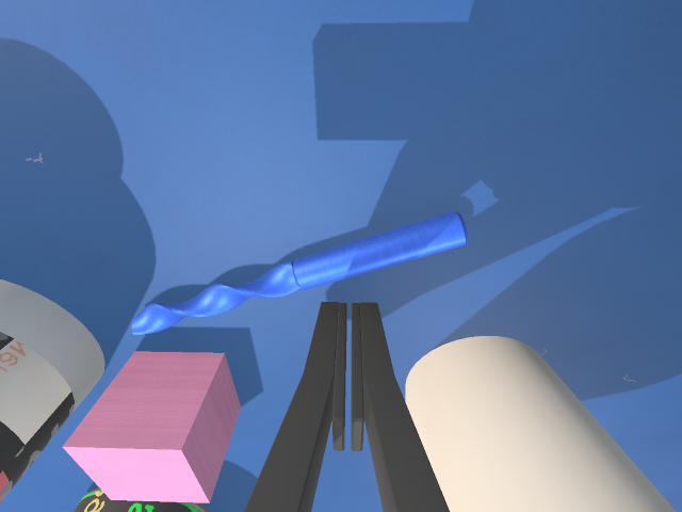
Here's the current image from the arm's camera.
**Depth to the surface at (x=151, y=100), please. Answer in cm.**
6.8 centimeters

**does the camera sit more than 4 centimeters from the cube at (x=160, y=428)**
yes

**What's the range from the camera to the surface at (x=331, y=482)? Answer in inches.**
6.3 inches

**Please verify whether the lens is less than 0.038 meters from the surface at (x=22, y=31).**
no

